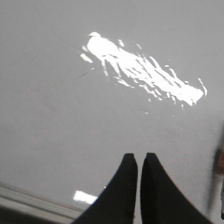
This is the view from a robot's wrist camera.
required lateral move for the board near (51,87) - left
tool tip to the board near (51,87) along axis - 160 mm
